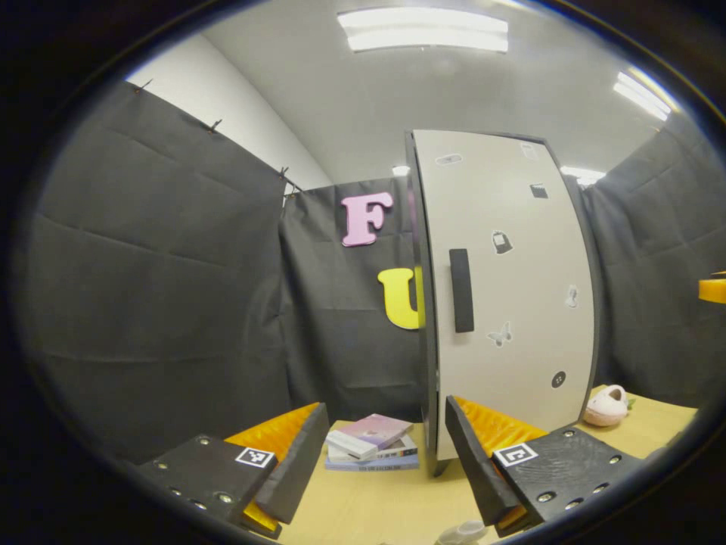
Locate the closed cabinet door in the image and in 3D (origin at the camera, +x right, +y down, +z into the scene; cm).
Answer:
(511, 303), at (28.8, 6.8, 40.3)

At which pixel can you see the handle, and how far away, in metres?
[461, 291], 0.416 metres

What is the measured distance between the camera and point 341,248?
1.256 m

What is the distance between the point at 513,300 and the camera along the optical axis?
403mm

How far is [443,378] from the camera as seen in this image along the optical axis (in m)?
0.399

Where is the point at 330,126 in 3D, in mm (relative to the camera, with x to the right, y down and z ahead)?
(-393, -1843, 2216)

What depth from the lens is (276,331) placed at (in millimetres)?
1091

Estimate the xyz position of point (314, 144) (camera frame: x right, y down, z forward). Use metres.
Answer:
(-0.626, -1.771, 2.532)

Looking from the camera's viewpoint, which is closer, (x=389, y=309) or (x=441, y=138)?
(x=441, y=138)

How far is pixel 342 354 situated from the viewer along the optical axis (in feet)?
3.439

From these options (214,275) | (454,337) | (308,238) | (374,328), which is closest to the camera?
(454,337)

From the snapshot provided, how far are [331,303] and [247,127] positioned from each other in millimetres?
1719

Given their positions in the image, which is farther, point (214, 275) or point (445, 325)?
point (214, 275)

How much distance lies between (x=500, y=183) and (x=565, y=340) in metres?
0.424

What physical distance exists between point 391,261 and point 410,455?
95.3cm

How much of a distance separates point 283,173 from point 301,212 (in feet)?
1.230

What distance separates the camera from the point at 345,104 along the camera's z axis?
188.7cm

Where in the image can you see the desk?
(382, 507)

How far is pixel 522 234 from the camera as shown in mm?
423

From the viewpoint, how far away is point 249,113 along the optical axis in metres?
1.451
